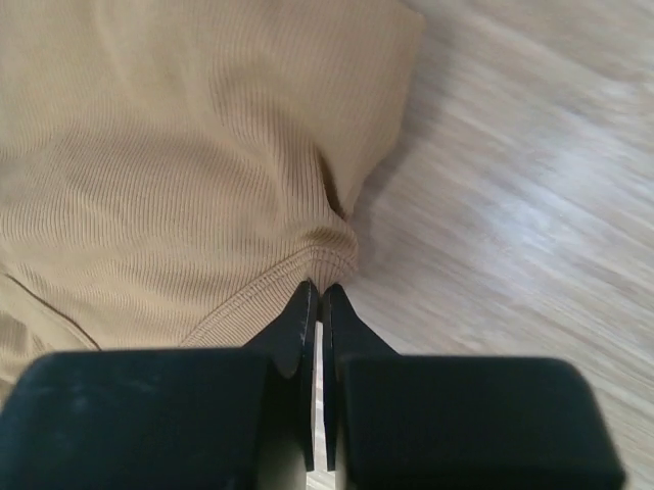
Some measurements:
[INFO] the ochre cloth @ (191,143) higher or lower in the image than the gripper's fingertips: higher
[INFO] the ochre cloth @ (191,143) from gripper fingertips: 72 mm
